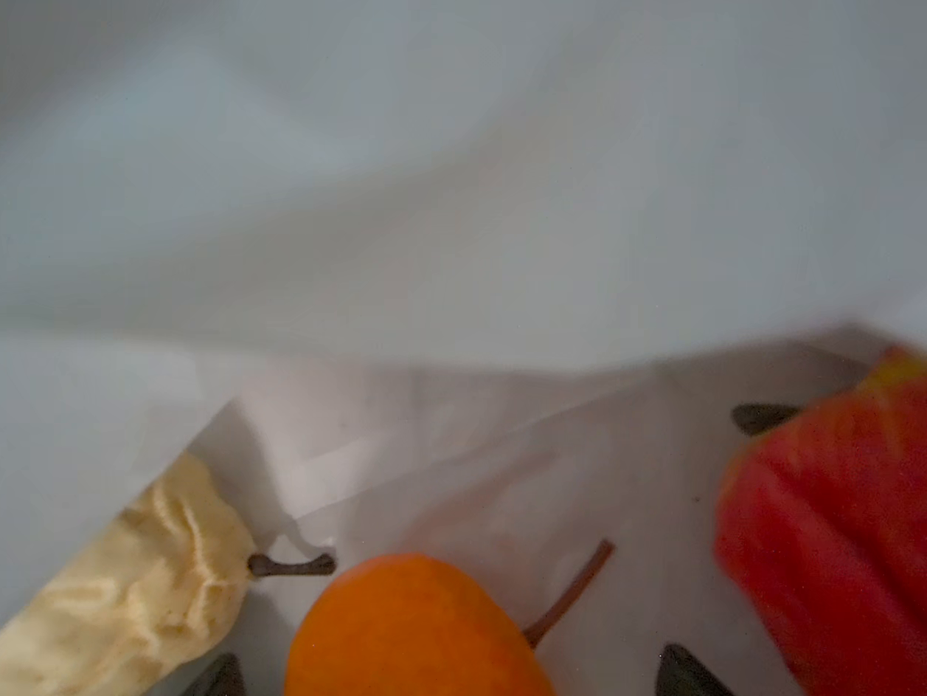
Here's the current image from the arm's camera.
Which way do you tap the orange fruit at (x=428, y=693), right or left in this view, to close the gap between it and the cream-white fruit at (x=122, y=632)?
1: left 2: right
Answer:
1
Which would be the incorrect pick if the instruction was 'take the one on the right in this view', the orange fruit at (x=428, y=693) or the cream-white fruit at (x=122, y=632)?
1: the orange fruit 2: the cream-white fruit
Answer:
2
